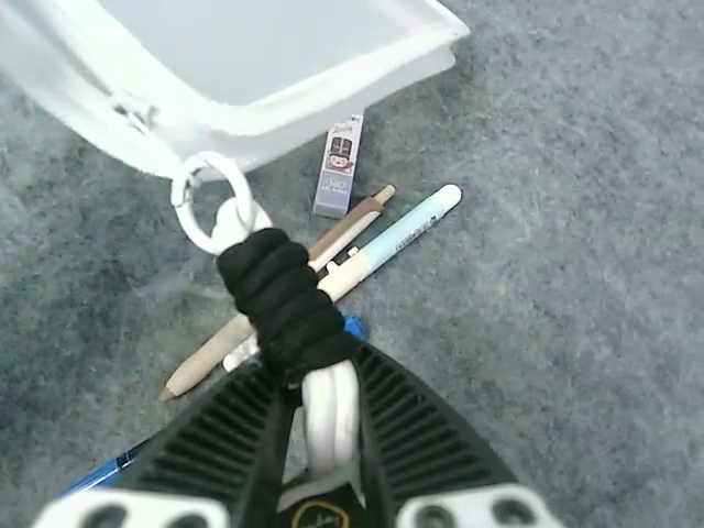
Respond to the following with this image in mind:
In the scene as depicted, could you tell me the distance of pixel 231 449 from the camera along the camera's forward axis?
0.09 m

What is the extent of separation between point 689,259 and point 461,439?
0.27 m

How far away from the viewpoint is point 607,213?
0.30 metres

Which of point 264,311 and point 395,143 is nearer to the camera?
point 264,311

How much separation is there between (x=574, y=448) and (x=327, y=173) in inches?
7.25

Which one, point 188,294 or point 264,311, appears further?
point 188,294

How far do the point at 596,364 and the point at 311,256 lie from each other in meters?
0.16

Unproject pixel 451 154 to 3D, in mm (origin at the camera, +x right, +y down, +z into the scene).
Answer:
(53, -66, 298)

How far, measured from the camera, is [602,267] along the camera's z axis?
0.28 m

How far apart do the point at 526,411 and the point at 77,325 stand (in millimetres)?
218

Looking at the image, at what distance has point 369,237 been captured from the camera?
0.869ft

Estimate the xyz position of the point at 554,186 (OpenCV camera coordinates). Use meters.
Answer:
(0.115, -0.047, 0.298)

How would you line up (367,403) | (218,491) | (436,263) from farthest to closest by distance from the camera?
(436,263)
(367,403)
(218,491)

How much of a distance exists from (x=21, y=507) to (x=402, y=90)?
28.7 cm

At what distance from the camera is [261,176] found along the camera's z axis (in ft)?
0.89

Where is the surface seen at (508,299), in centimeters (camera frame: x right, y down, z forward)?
(7.9, 1.9, 26.7)

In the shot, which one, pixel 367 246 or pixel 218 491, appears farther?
pixel 367 246

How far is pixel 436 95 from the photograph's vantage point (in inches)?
12.24

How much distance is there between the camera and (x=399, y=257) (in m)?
0.27

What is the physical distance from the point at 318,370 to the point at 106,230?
7.61 inches

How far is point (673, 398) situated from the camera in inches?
10.24

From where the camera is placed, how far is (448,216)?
28.0 centimetres

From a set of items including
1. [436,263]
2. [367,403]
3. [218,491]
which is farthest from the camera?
[436,263]
